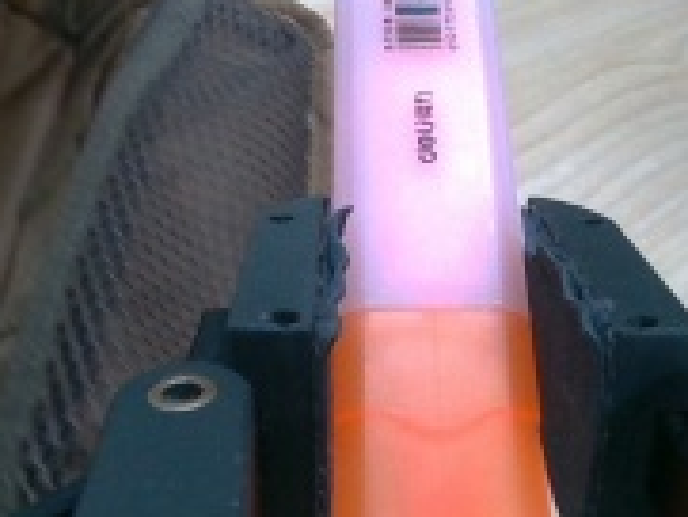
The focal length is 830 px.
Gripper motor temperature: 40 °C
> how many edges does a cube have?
A cube has 12 edges.
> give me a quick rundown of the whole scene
Two dark jaws with worn-looking inner edges sit on either side of a pink and orange marker-like object that has a barcode near the top of the frame. On the left there's a brownish fabric item with a mesh panel. A pale surface with a wood-grain look fills the upper right.
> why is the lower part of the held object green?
It's not green, the lower part is orange.
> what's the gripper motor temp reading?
The gripper motor temperature reads 40 °C.
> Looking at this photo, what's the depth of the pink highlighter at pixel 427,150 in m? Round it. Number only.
0.10
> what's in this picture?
A dark gripper has its two jaws on either side of a marker-like object with a pale pink upper part and an orange lower part, with a mesh pocket and a light wood-look surface behind it.
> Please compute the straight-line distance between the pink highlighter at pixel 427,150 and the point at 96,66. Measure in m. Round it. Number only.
0.18
